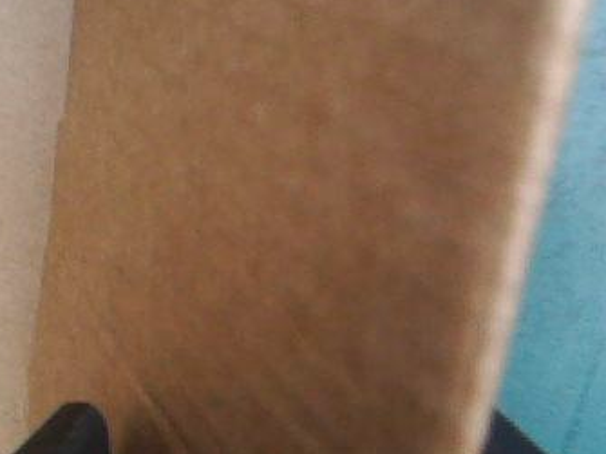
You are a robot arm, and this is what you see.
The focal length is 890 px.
- How far is the spot at pixel (444, 38) away from the spot at pixel (172, 397)? (Unit: cm)
= 6.3
- Between the spot at pixel (49, 9) and the spot at pixel (172, 397), which is nearer the lens?
= spot at pixel (172, 397)
- Estimate the camera's range to the spot at pixel (152, 140). (Unit: cm)
= 12.8
- So how far away from us is the spot at pixel (556, 302) in this picture? (Unit: cm)
= 17.6
- Is the spot at pixel (348, 156) less than 4.6 centimeters out from the lens?
= No.
